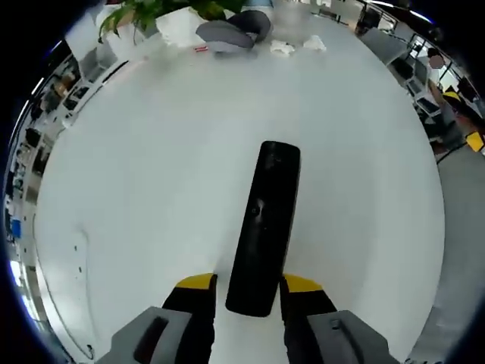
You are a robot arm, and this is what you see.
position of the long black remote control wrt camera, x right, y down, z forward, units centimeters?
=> (1.1, 2.3, 12.4)
